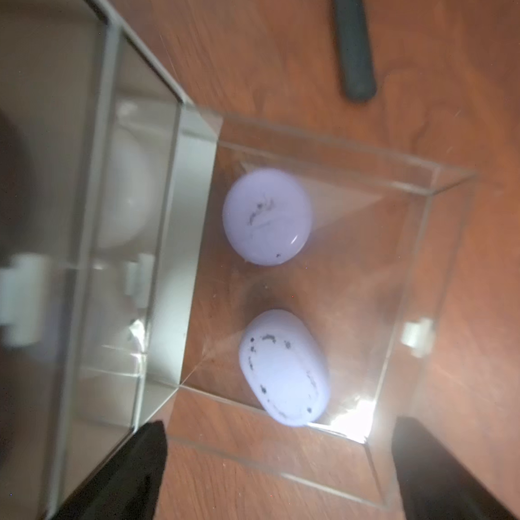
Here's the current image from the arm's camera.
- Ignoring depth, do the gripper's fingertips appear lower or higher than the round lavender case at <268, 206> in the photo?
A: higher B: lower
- B
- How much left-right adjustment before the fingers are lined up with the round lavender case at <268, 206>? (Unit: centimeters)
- Left 0.7 centimeters
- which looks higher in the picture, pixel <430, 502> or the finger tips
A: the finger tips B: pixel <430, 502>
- A
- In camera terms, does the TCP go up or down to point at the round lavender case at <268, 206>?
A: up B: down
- A
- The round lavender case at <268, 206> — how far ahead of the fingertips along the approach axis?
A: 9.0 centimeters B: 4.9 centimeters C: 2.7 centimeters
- A
